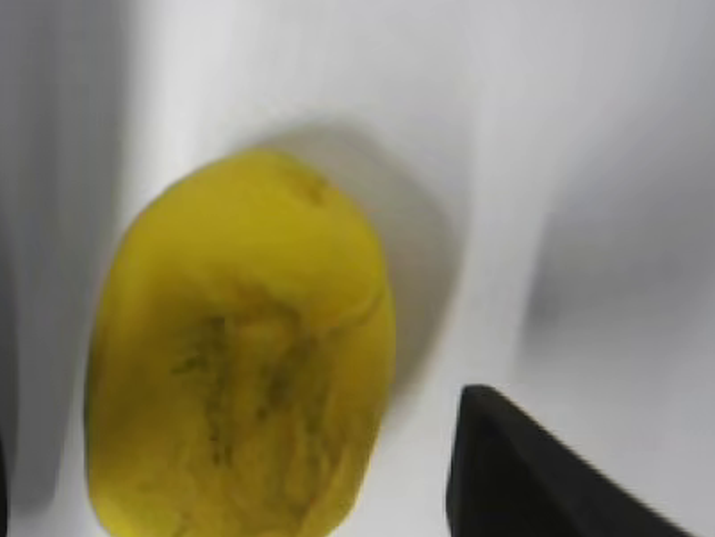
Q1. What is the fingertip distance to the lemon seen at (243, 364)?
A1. Distance is 13mm.

